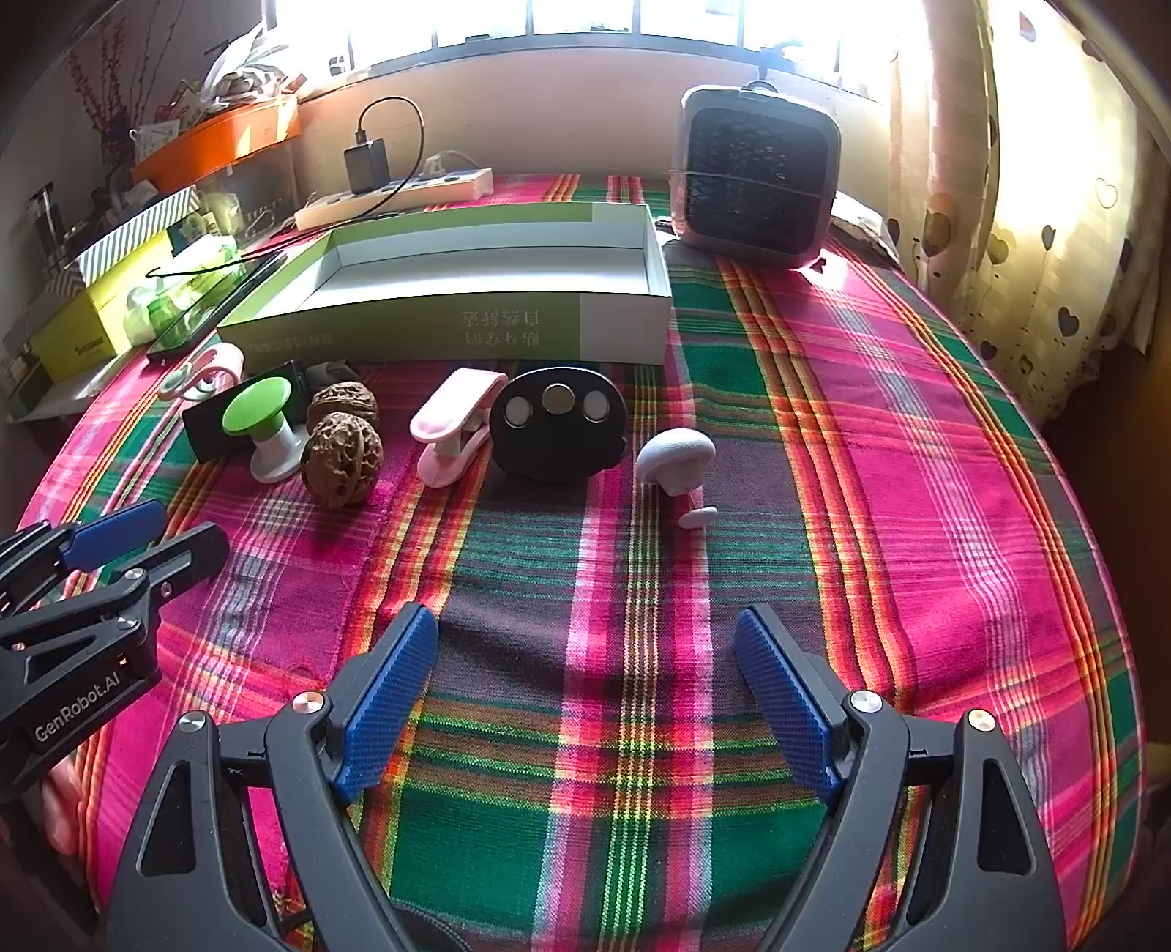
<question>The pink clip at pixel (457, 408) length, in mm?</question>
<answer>about 45 mm</answer>
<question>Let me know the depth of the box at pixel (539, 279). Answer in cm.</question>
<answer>about 25.5 cm</answer>
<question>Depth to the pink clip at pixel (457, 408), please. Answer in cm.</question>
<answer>about 14.5 cm</answer>
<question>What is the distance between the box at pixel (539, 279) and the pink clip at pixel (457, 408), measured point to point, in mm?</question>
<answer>about 150 mm</answer>
